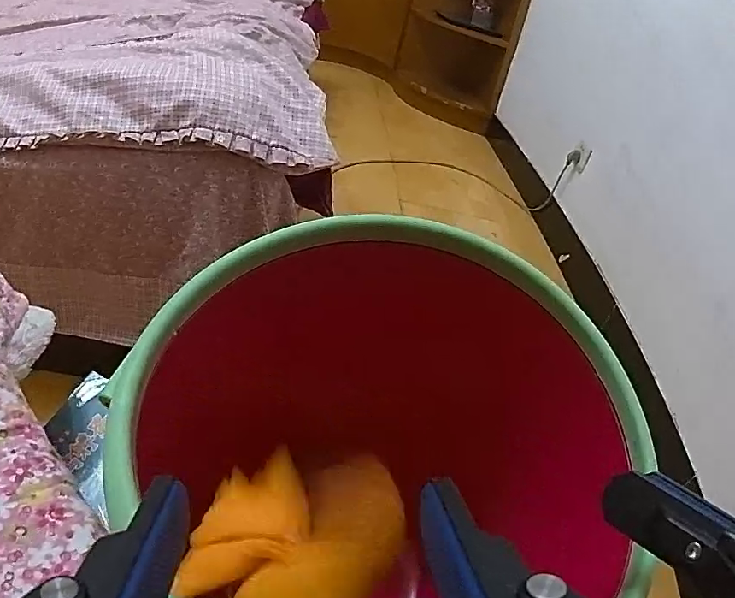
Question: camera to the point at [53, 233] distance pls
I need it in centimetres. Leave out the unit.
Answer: 62.0

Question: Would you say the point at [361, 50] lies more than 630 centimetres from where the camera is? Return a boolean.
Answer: False

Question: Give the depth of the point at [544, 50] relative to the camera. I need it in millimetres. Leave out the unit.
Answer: 1778

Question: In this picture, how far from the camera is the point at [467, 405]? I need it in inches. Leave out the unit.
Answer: 13.0

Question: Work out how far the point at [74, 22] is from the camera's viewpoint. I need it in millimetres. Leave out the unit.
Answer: 895

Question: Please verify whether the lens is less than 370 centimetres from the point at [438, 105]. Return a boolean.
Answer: True

